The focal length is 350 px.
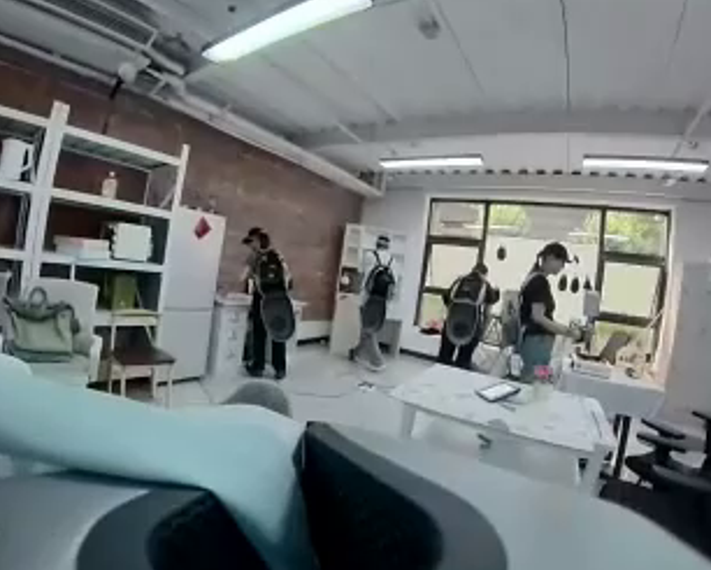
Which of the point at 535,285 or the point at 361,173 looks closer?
the point at 535,285

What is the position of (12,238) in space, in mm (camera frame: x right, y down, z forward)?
(-2601, -320, 1947)

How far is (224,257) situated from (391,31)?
9.585ft

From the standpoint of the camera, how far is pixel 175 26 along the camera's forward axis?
207.9cm

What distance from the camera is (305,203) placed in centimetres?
498.8

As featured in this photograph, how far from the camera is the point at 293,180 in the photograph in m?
4.689

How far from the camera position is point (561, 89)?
2534 millimetres

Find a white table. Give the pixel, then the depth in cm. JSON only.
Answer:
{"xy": [510, 410], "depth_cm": 125.1}

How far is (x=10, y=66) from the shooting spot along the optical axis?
64.27 inches

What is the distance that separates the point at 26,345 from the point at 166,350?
1.260 meters

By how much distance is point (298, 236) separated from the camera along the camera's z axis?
4970 millimetres

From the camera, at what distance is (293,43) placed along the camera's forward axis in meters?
2.381

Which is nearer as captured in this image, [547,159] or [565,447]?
[565,447]

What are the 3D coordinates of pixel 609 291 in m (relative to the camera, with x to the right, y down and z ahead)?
(3.717, 0.143, 4.658)

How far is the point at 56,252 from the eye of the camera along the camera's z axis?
6.279 feet

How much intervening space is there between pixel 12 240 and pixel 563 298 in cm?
648.2

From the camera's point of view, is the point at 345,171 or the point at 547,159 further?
the point at 345,171

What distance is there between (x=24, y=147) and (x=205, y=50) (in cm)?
134.7
